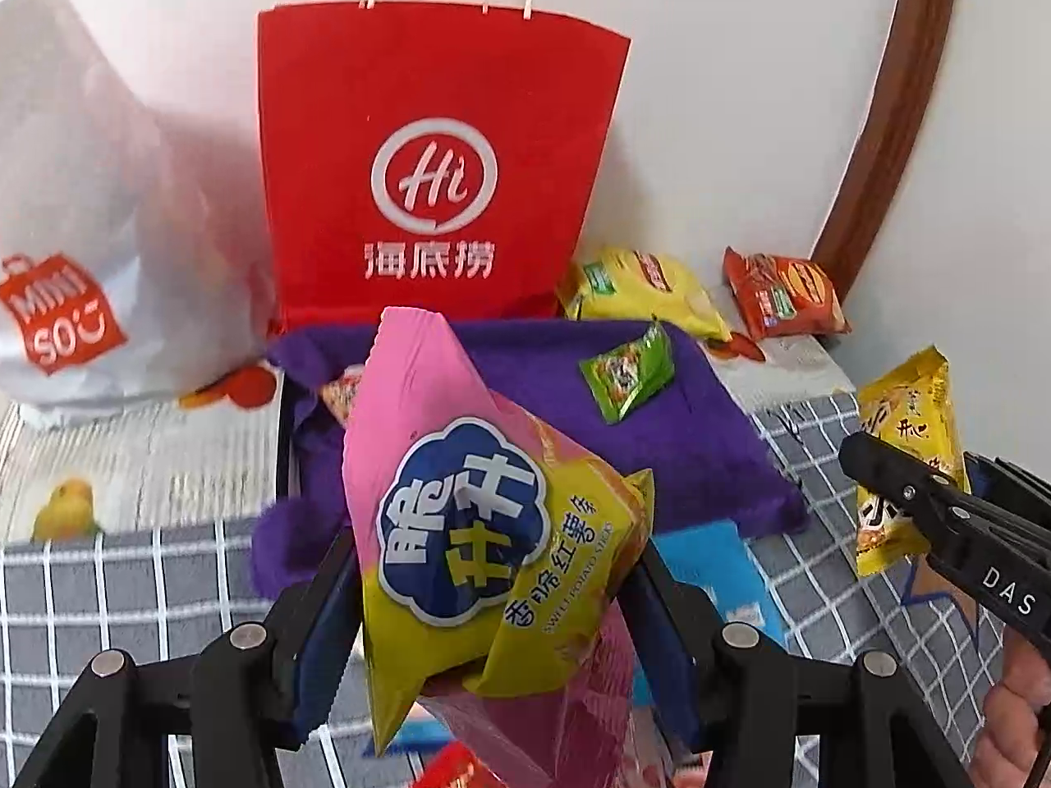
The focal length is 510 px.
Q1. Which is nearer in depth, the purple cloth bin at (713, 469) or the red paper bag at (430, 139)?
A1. The red paper bag.

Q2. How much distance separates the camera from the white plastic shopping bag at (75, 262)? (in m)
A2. ~0.216 m.

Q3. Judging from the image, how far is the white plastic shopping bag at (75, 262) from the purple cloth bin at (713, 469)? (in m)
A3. ~0.460 m.

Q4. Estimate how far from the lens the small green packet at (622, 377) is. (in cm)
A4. ~38.7 cm.

